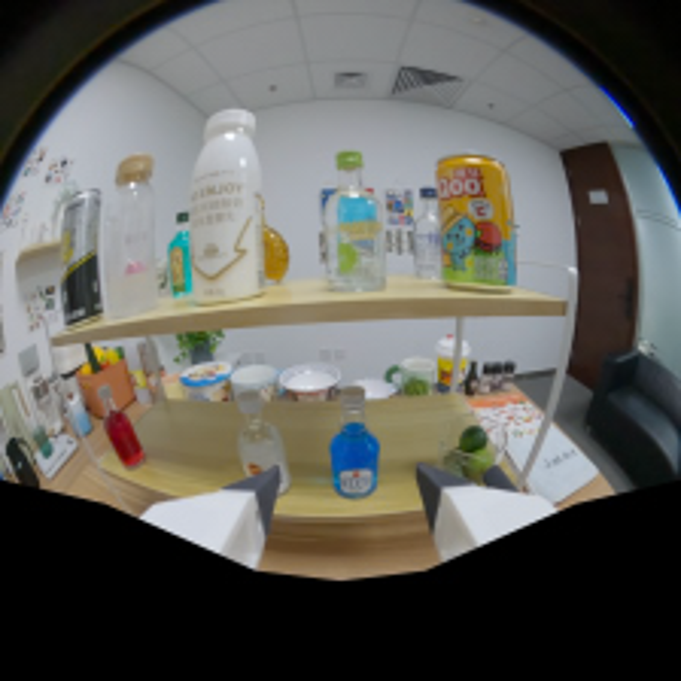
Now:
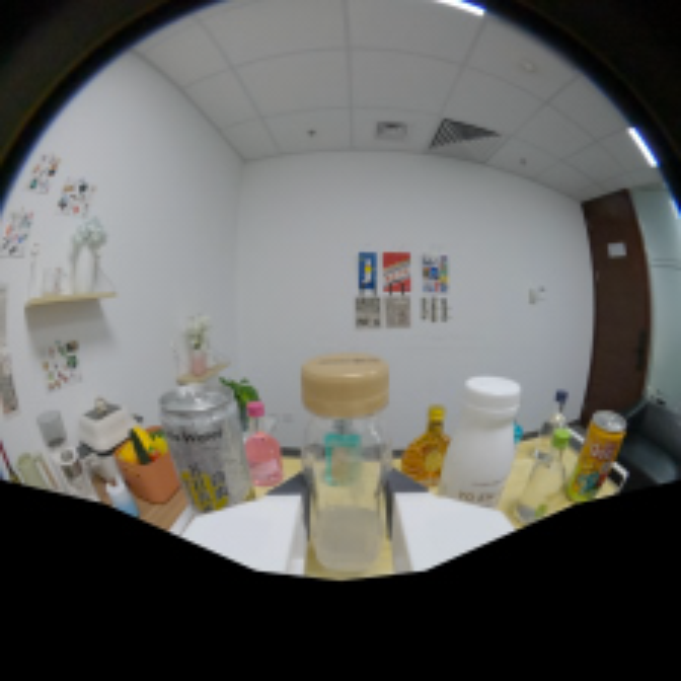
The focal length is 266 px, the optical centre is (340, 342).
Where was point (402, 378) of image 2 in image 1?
hidden
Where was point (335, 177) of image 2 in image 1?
[298, 125]
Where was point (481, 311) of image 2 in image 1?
hidden
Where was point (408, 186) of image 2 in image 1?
[371, 128]
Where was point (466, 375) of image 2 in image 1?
hidden
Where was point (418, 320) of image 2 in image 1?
[383, 253]
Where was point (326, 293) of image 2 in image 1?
[290, 230]
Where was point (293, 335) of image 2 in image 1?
hidden
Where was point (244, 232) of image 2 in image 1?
hidden
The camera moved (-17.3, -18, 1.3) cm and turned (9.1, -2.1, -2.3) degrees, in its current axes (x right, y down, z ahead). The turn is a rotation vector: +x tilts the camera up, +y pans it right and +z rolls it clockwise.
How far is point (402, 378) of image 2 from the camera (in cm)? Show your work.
Match in image 1: hidden, so can't triangulate
Depth by eye ≈ 200.7 cm
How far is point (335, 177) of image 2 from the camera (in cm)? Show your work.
Match in image 1: (298, 125)
Lens distortion: too large to triangulate
Depth by eye ≈ 181.7 cm
